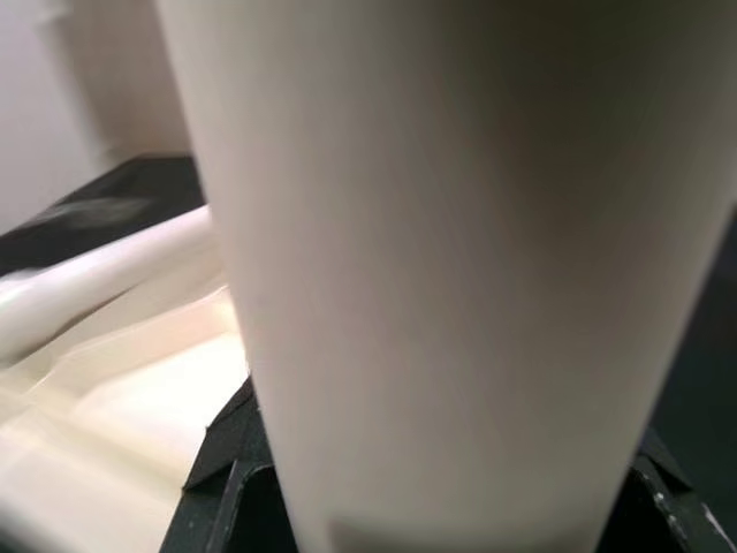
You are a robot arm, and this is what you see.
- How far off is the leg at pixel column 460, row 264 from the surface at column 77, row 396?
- 11 in.
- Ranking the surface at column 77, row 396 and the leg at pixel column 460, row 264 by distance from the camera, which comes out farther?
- The surface at column 77, row 396.
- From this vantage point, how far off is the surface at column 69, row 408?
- 10 in.
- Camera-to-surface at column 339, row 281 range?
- 2 in.
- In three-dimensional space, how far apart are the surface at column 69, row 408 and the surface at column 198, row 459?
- 10 in.
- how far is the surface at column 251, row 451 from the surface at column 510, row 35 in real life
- 2 in.
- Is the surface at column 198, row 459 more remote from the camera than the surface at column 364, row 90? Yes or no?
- Yes.
